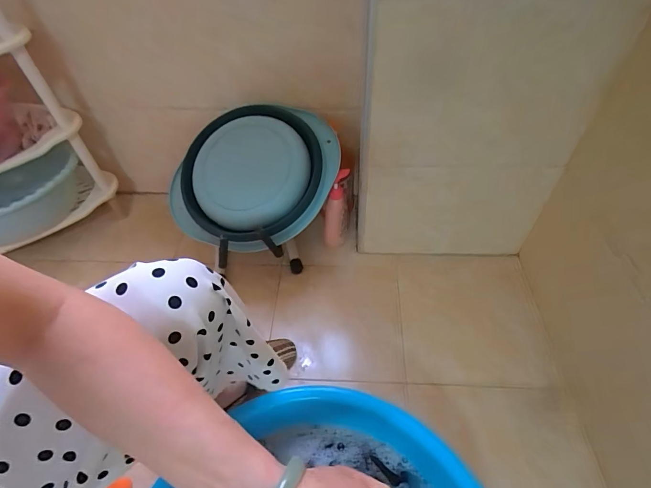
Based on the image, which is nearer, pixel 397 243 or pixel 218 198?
pixel 218 198

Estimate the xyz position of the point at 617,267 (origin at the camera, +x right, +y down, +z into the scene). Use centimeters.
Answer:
(53.0, 4.2, 65.3)

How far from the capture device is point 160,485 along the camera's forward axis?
0.50m

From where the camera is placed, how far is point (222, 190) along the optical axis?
838mm

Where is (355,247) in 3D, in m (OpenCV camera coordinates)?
(0.082, 0.008, 0.978)

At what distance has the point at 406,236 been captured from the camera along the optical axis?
921 mm

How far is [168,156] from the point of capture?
103.5 cm

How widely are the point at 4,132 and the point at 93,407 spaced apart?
0.78 metres

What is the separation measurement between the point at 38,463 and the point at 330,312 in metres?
0.61

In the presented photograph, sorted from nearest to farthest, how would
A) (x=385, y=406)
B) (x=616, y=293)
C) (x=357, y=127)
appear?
(x=385, y=406) → (x=616, y=293) → (x=357, y=127)

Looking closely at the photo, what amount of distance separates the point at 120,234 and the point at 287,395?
2.610 feet

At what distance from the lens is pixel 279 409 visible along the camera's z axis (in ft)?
1.88

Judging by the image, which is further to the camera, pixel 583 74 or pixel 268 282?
pixel 268 282

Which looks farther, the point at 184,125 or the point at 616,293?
the point at 184,125

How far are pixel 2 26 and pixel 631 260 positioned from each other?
123.5 centimetres

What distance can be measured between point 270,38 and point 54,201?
74.4 cm

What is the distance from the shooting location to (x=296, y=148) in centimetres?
84.4

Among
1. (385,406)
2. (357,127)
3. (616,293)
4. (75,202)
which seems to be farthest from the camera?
(75,202)

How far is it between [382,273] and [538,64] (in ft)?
1.75

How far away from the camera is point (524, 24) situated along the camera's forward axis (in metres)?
0.54

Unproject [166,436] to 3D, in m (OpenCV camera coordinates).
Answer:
(-0.112, 0.136, 0.254)

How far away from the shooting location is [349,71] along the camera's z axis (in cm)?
87.2

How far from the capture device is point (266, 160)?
0.86 meters
